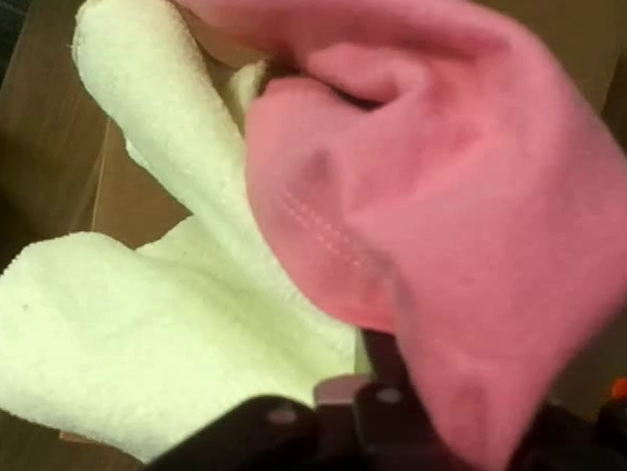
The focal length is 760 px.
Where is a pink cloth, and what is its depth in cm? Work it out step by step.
Position in the image: (458, 216)
Edges: (263, 233), (514, 23)
Size in the image = sqrt((514 - 263)**2 + (233 - 23)**2) = 327 px
Real size ~ 6.3 cm
Distance from the camera = focal length * real size / size in the image = 760 * 6.3 / 327 = 14.6 cm
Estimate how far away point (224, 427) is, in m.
0.12
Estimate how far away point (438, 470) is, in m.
0.10
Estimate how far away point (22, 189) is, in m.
0.76
